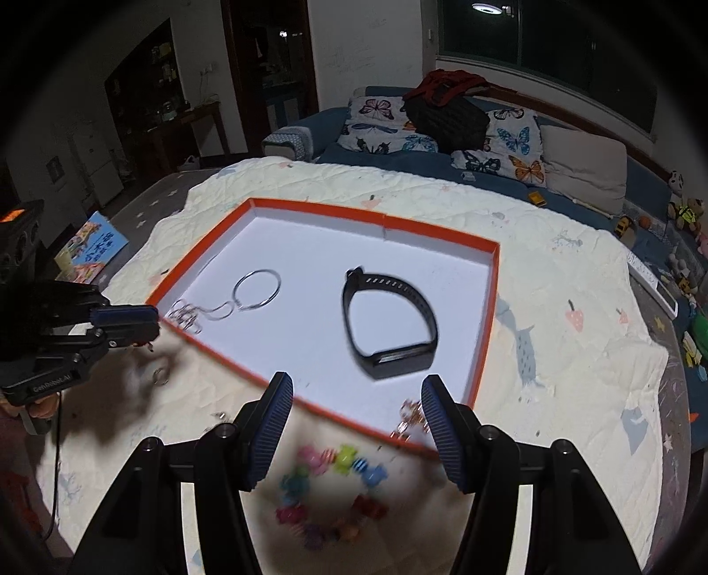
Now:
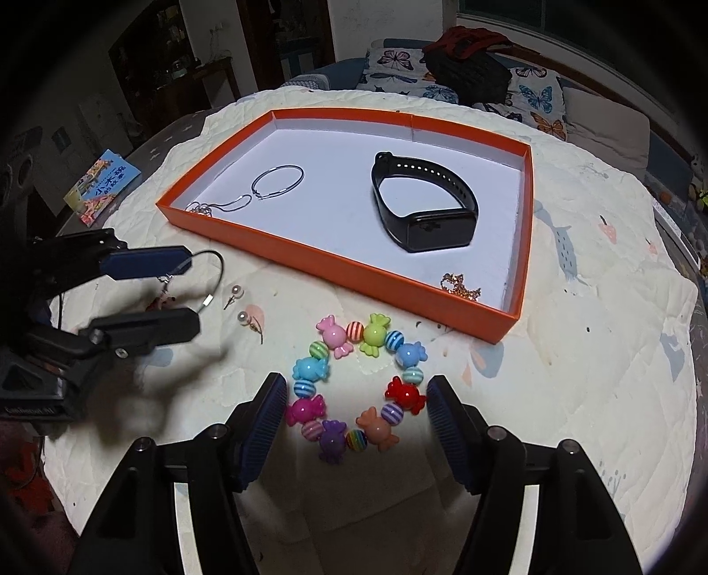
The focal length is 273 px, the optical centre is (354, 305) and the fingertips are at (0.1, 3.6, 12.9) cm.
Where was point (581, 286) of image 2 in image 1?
[537, 390]
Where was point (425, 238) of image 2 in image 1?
[389, 368]
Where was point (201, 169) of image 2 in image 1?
[185, 266]
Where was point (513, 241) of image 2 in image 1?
[472, 361]
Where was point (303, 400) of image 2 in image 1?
[290, 507]
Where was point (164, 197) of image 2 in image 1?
[151, 297]
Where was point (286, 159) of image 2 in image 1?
[264, 260]
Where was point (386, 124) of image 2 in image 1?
[360, 222]
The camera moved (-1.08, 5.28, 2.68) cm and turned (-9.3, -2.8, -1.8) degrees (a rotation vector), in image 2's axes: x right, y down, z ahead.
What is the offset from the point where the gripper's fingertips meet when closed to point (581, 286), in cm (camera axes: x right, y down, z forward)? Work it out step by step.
In image 1: (537, 390)
Lens distortion: too large to triangulate
Depth by eye ≈ 13.2 cm
Right of the camera ≈ 14.9 cm
Down from the camera ≈ -1.3 cm
Offset = (right, down, depth) − fingertips = (14.9, -1.3, 13.2) − (0.1, 3.6, 12.9) = (14.8, -4.9, 0.3) cm
Would the fingertips close on that exact spot? no
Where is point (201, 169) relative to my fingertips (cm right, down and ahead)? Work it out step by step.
In image 1: (185, 266)
Lens distortion: too large to triangulate
Depth by eye ≈ 22.8 cm
Right of the camera ≈ -16.1 cm
Down from the camera ≈ -14.3 cm
Offset = (right, down, depth) − fingertips = (-16.1, -14.3, 22.8) − (0.1, 3.6, 12.9) = (-16.2, -17.9, 9.9) cm
Would the fingertips close on that exact spot? no
